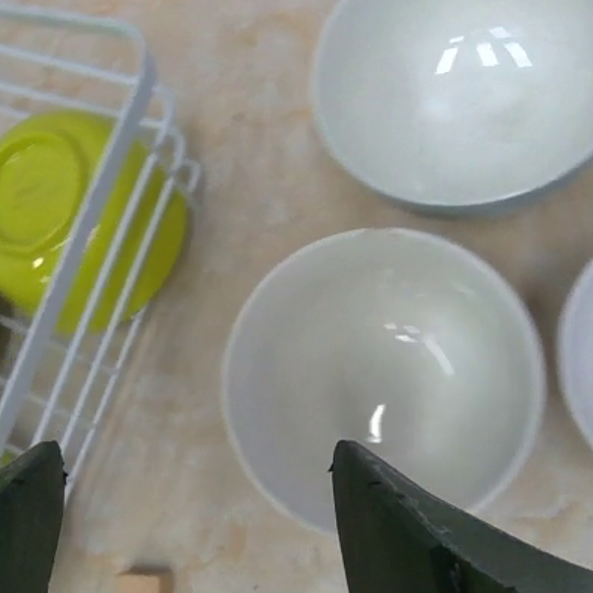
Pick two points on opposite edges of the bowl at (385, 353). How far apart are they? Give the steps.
Physical span ~ 11.6 cm
Edges: (222, 400), (540, 350)
Span in the image = sqrt((540 - 222)**2 + (400 - 350)**2) = 322 px
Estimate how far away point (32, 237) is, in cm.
29.3
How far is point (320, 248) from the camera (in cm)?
25.3
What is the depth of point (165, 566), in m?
0.326
